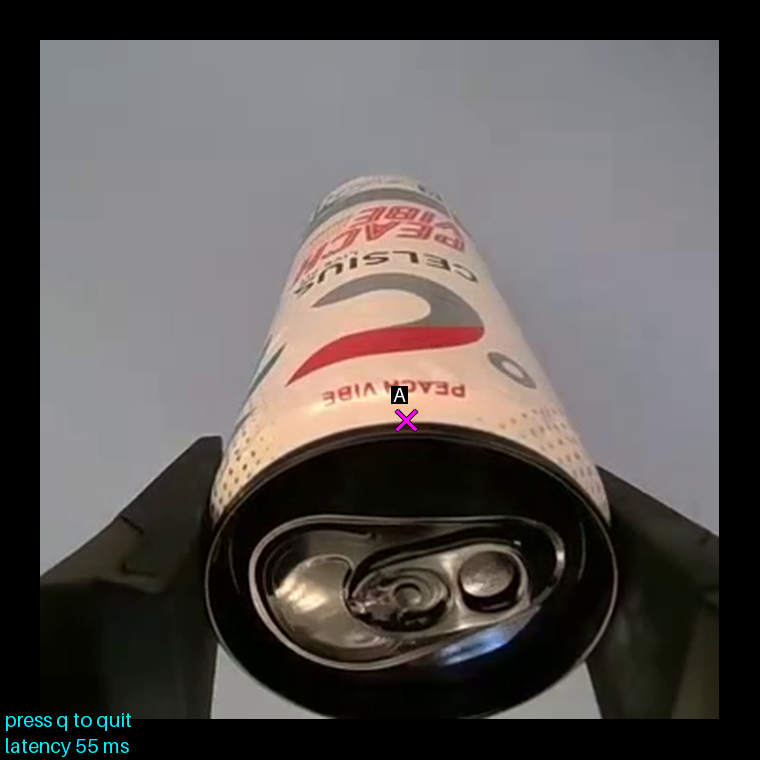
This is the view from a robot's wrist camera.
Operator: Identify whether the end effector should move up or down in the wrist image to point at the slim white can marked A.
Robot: Up.
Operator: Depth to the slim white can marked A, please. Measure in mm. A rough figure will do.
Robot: 69mm.
